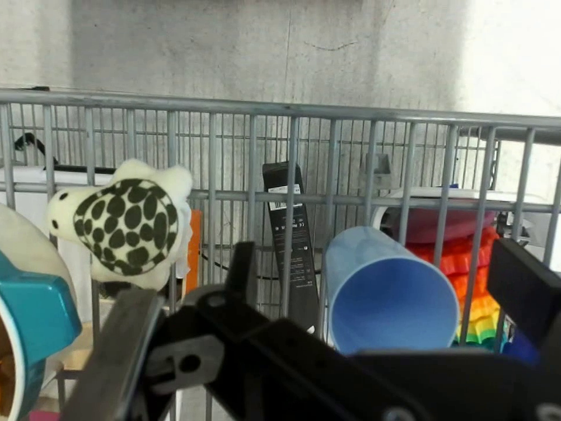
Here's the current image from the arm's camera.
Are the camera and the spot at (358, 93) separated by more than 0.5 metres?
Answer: Yes.
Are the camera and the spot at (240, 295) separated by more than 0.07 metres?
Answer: Yes.
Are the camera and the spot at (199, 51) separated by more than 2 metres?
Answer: No.
